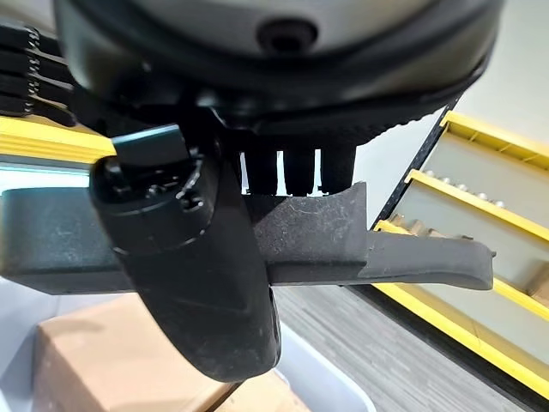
the spot at pixel [110, 190] camera range:
6.5 cm
which farther the spot at pixel [107, 165] vs the spot at pixel [88, 264]:
the spot at pixel [88, 264]
the spot at pixel [259, 322] compared to the spot at pixel [280, 55], nearer:
the spot at pixel [280, 55]
the spot at pixel [310, 142] depth estimate:
7.9 cm
the spot at pixel [108, 199] z-depth:
6.4 cm
Distance (the spot at pixel [110, 190], the spot at pixel [88, 264]):
5.8 cm
the spot at pixel [107, 165] to the spot at pixel [259, 322] straight line:
7.4 cm
